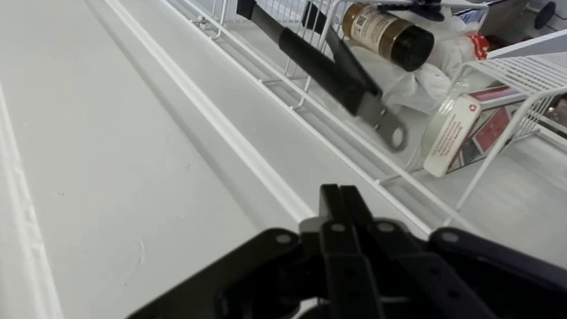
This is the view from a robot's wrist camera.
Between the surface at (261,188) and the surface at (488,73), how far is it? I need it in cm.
19.3 centimeters
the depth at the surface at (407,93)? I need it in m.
0.438 meters
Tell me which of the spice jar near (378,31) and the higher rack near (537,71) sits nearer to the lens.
the higher rack
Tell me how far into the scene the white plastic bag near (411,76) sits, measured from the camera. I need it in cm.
43.4 centimeters
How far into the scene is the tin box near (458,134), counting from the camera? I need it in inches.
11.3 inches
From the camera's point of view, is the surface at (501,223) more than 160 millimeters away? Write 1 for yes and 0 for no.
1
